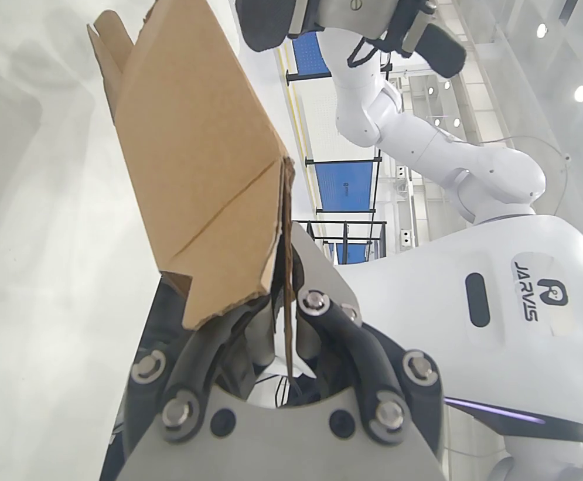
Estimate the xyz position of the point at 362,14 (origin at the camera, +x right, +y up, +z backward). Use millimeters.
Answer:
(53, 167, -195)

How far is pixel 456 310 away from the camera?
0.374m

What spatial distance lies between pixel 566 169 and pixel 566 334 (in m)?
4.700

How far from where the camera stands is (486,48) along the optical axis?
4.558 m

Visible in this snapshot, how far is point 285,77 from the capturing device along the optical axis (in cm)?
322.1

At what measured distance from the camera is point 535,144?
3.881m

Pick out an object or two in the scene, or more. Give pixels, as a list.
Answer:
- carton (192, 145)

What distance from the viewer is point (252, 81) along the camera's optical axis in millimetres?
2258

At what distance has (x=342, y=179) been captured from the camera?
13.934 feet

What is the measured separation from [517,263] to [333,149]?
12.967 ft

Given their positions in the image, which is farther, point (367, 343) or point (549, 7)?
point (549, 7)

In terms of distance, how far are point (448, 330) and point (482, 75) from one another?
6068 mm

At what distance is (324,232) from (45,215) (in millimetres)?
3634

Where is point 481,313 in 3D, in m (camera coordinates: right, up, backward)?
(0.237, -0.092, -0.351)

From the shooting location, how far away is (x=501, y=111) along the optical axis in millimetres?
4430

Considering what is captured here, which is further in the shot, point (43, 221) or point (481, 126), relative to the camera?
point (481, 126)

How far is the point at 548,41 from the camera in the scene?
3.452 m

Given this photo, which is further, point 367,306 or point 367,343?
point 367,306
